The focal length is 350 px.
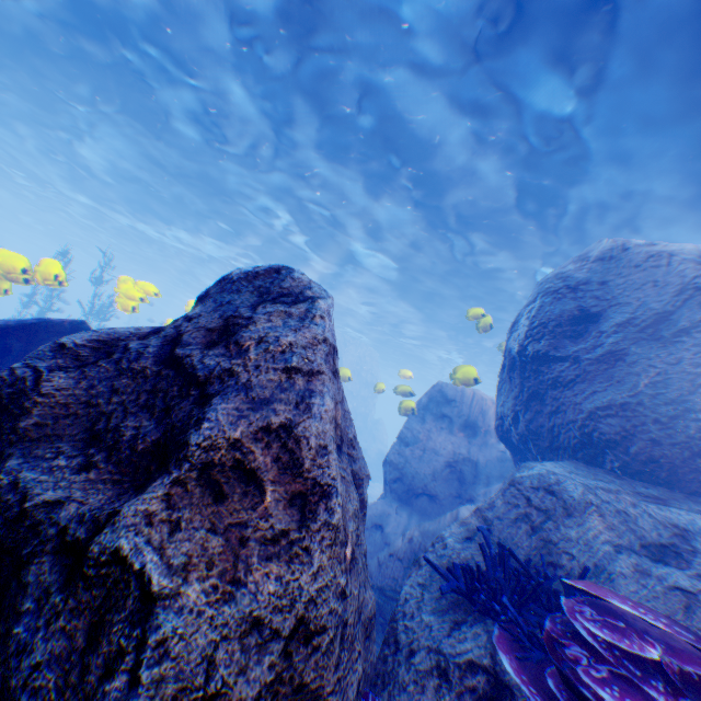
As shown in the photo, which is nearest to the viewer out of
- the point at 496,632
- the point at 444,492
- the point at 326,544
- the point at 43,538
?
the point at 43,538

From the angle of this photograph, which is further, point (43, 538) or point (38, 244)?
point (38, 244)

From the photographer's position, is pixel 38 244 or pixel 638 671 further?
pixel 38 244

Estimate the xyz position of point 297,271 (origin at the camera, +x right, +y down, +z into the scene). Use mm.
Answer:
(-393, -588, 2594)

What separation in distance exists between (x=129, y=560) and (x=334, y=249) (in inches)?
752

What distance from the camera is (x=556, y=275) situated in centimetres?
562

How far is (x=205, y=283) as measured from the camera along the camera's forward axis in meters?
38.0

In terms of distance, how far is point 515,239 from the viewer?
13125 mm

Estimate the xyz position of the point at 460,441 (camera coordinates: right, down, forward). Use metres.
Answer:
(2.93, 2.43, 9.33)

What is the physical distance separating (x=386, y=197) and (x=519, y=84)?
6038 millimetres

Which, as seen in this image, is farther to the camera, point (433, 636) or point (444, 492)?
point (444, 492)

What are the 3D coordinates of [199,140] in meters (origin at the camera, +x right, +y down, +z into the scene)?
(-6.15, -8.57, 14.31)

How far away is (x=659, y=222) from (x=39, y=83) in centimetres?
2346

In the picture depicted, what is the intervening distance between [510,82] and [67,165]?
25.5 meters

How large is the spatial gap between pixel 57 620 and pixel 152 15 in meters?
14.0

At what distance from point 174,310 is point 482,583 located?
7730 centimetres

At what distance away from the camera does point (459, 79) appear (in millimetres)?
8383

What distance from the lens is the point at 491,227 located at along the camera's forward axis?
13.0 metres

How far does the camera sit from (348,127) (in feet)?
35.9

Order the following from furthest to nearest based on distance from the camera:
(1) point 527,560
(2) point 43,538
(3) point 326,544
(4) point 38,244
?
(4) point 38,244, (1) point 527,560, (3) point 326,544, (2) point 43,538

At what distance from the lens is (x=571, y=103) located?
801 centimetres

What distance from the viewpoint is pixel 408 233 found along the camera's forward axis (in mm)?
15312

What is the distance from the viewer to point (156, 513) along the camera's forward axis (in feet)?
4.37
